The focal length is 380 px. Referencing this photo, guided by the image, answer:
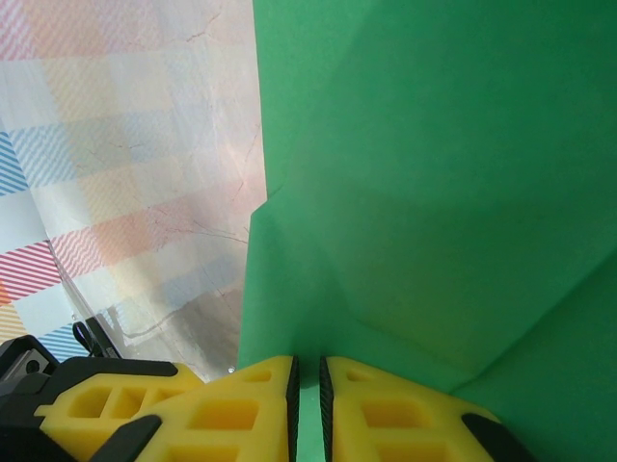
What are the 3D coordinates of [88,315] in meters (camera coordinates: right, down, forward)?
(-0.291, 0.112, 0.506)

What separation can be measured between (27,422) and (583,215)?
5.52 inches

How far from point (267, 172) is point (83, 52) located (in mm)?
122

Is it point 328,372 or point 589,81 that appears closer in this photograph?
point 589,81

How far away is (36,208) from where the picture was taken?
22.61 inches

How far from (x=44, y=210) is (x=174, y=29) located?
0.47 meters

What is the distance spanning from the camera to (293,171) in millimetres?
78

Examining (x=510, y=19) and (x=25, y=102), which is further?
(x=25, y=102)

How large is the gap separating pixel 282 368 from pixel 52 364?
12.4cm

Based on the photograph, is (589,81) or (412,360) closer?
(589,81)

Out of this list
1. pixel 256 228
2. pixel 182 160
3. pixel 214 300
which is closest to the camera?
pixel 256 228

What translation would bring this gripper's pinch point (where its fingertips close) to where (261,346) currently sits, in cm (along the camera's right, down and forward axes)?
(-1.4, -0.2, 1.7)

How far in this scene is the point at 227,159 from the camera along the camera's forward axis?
3.89 inches

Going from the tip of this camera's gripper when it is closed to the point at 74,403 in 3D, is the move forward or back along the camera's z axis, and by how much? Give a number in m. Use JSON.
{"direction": "forward", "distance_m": 0.021}

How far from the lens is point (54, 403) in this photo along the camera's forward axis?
0.370 ft

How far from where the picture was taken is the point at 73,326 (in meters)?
0.45

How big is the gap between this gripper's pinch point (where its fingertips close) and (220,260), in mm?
50

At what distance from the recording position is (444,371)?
6.8 cm

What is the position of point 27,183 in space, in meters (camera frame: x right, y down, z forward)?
(-0.383, -0.068, 0.520)

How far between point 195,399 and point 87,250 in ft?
1.00

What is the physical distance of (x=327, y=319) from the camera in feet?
0.28

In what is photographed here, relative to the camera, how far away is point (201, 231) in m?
0.13

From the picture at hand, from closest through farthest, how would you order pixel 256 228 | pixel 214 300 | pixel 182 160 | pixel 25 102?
pixel 256 228, pixel 182 160, pixel 214 300, pixel 25 102

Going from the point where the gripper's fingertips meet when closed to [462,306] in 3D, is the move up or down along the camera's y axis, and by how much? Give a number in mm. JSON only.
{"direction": "up", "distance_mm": 23}

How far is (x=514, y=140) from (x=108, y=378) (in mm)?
130

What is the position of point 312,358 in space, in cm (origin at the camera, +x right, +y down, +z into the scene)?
(0.2, 3.1, 9.4)

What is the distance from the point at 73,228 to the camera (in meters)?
0.34
